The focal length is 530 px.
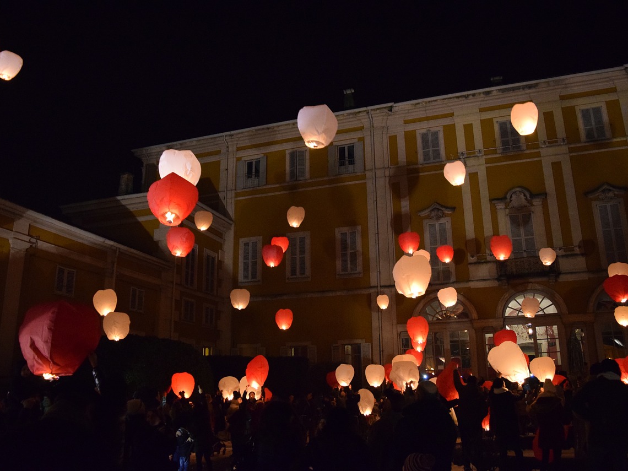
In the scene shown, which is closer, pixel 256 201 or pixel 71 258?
pixel 71 258

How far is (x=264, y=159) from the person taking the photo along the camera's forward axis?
77.6 feet

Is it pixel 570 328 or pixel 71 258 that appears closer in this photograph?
pixel 71 258

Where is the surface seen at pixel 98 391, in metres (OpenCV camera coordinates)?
(-1.58, 1.14, 3.84)

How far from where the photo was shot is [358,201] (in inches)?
866

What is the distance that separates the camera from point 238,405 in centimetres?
949

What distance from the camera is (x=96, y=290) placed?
638 inches

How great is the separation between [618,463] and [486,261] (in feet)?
52.0

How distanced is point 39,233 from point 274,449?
12.9 meters

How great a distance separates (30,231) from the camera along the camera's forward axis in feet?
46.9

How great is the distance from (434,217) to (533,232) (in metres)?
3.63

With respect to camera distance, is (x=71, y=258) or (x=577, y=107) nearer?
(x=71, y=258)

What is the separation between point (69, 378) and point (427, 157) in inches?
786

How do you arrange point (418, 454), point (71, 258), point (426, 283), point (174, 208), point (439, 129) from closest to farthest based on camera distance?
point (418, 454)
point (174, 208)
point (426, 283)
point (71, 258)
point (439, 129)

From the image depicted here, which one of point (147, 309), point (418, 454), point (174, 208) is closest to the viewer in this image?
point (418, 454)

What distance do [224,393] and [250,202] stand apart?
11279 millimetres

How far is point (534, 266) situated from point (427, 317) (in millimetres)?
4259

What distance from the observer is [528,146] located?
807 inches

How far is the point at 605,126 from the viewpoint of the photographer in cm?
1997

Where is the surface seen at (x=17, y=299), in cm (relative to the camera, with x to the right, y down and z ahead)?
(-778, 169, 1371)

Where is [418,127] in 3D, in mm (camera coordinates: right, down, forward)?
(4300, -4452, 21866)

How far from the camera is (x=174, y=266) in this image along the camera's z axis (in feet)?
64.2

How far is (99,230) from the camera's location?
68.8ft
